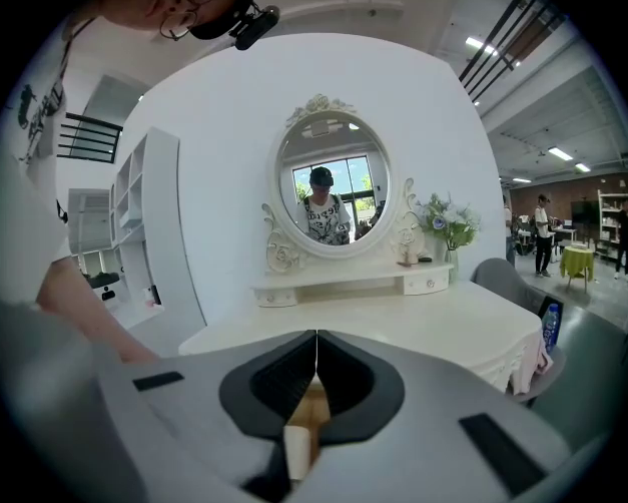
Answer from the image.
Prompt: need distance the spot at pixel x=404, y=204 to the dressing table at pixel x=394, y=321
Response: Around 418 millimetres, point to point.

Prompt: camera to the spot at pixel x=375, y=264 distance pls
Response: Its depth is about 566 millimetres.

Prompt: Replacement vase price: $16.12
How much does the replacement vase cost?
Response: $16.12

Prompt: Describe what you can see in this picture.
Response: Your gripper is in front of a white dressing table with an ornate mirror and a vase of flowers, with a person leaning in at the left and an open room with people in the background on the right.

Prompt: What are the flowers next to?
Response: The flowers are next to the mirror, on the right side of the white dressing table.

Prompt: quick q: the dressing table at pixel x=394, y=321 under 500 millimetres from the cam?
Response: Yes

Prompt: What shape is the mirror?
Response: Oval

